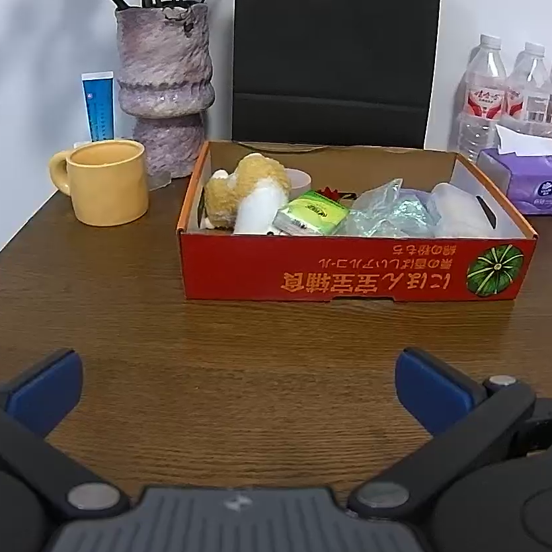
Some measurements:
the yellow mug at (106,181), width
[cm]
9.3 cm

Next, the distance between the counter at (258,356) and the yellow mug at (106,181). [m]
0.275 m

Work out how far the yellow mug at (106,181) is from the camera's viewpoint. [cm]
53.8 cm

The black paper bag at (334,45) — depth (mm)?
568 mm

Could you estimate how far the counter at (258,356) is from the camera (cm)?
37.9 cm

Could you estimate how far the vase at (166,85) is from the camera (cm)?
61.1 cm

